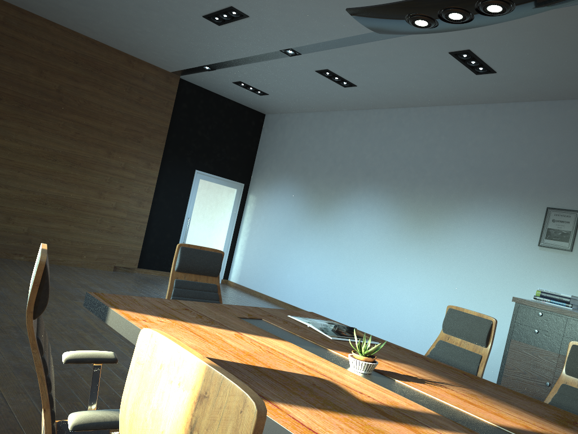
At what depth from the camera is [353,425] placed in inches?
64.3

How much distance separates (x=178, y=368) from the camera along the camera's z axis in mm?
872

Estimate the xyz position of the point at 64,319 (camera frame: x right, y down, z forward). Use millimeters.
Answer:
(-2286, 803, 5094)

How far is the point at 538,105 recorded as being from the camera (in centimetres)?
638

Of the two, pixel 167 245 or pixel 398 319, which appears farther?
pixel 167 245

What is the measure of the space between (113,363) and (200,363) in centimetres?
147

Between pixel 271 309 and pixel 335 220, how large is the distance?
17.1ft

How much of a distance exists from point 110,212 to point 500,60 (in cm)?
649

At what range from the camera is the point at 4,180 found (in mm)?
7587

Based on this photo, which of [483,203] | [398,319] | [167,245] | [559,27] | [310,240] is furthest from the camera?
[167,245]

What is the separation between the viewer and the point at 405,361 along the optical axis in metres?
2.85

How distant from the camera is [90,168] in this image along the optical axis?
8376 millimetres

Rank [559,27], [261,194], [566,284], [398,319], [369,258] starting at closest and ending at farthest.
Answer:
[559,27], [566,284], [398,319], [369,258], [261,194]

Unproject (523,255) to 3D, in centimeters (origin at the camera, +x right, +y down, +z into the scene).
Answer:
(292, 19, 622)

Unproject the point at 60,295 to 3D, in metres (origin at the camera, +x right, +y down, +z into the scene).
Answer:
(-2.78, 0.68, 6.08)

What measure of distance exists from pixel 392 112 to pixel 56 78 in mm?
5343

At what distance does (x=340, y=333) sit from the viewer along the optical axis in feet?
10.4

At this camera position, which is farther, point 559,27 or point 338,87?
point 338,87

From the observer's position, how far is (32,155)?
7.78m

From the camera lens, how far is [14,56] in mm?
7413

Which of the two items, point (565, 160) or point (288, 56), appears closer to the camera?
point (565, 160)

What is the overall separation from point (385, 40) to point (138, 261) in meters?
5.88

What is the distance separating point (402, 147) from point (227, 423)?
7.55 m
